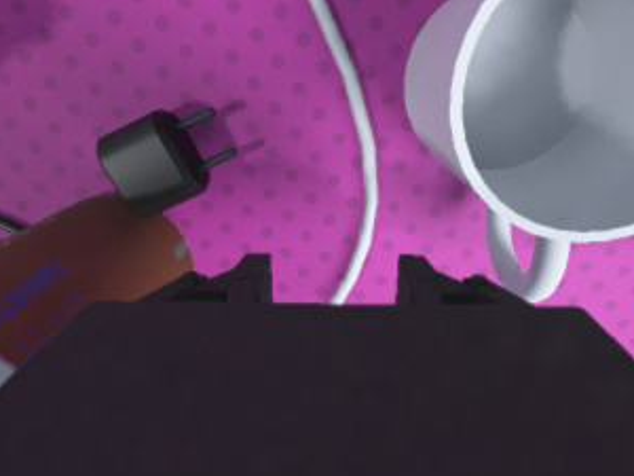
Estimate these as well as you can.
Q1. how far between the plug at x=157, y=161 and the mug at x=599, y=81
(in cm) A rough figure will do. Tell me briefly.
A1. approx 19 centimeters

Q2. Tell me how far it is between point x=66, y=43 and point x=100, y=75. (in cm) A rough figure will do. Tell me briefly.
A2. About 2 centimeters.

Q3. Can you tell how far the mug at x=599, y=81 is from the camera, in cm? A rough figure will do. Tell me briefly.
A3. Depth: 16 centimeters.

Q4. Measure point x=499, y=231 to point x=244, y=242, straight line. (in cm) A rough figure will do. Tell me briefly.
A4. Best guess: 12 centimeters.

Q5. Not the pixel distance, the real one: how far is point x=83, y=214 from point x=364, y=60, in cm? A rough figure will do. Tell me briefly.
A5. That's roughly 13 centimeters.

Q6. From the camera's point of view, is point x=244, y=242 or the plug at x=157, y=161 farther away? Tell me briefly.
A6. Looks like point x=244, y=242.

Q7. How far off is point x=66, y=43 from whoever took this picture, in cm? A rough figure will do. Tell me briefly.
A7. Close to 17 centimeters.

Q8. Is the gap between the camera and point x=100, y=75 smaller than 30 centimeters? True or false?
A8. true

